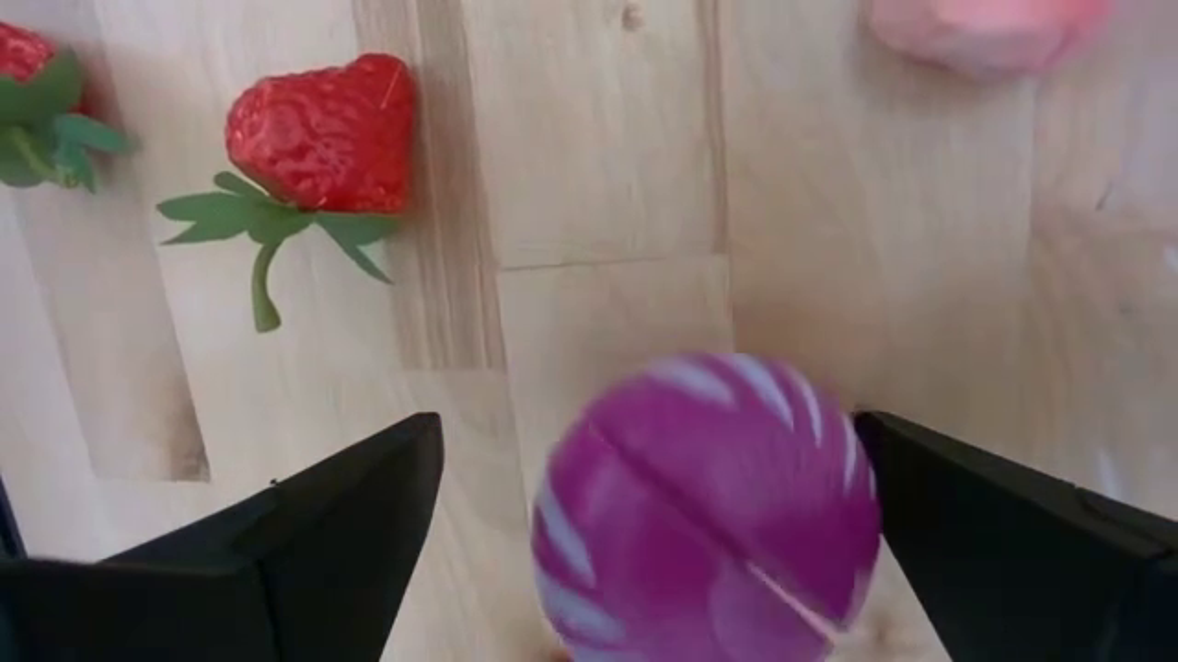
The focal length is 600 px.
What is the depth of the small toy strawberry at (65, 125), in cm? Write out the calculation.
Physical span: about 3.1 cm
Edge pixels: (65, 50), (65, 186)
Span in the image = 186 - 50 = 136 px
Distance = focal length * physical span / span in the image = 600 * 3.1 / 136 = 13.7 cm
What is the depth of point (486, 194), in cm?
11.9
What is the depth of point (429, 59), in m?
0.116
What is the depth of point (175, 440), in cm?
16.0
